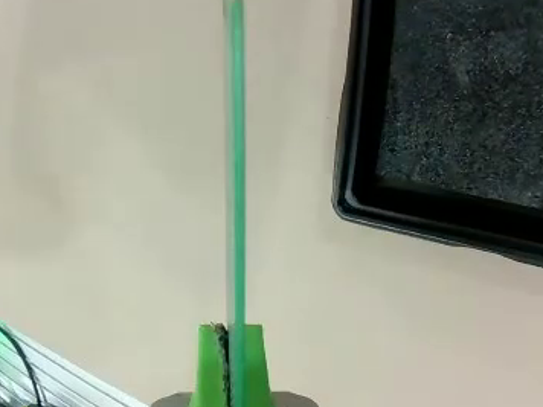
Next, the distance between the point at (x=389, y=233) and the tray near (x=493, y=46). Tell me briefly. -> Best guess: 0.112 m.
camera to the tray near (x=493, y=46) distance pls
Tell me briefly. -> 0.236 m, roughly.
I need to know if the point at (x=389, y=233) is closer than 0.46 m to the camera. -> yep
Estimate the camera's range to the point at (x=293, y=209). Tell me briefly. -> Somewhere near 0.316 m.
